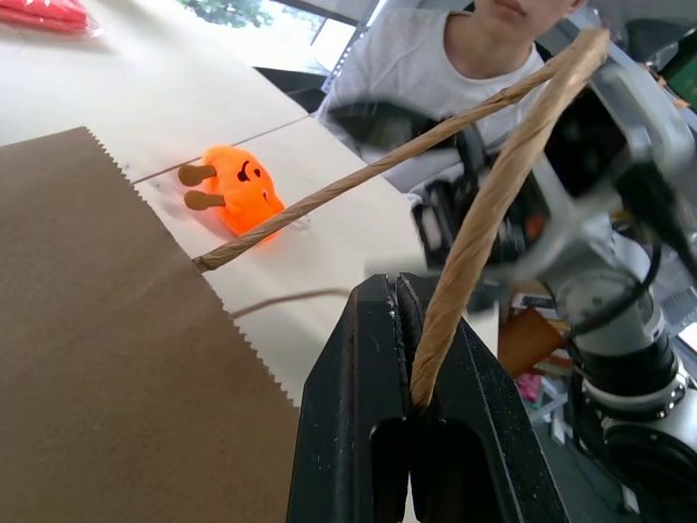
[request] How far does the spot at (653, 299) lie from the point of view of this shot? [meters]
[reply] 0.268 m
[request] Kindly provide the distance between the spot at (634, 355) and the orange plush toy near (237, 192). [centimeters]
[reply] 31.6 cm
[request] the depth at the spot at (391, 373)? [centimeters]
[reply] 6.1 cm
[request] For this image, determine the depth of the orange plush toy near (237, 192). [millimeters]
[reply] 362 mm
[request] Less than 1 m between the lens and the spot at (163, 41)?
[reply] yep
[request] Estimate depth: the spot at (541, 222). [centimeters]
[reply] 18.7 cm
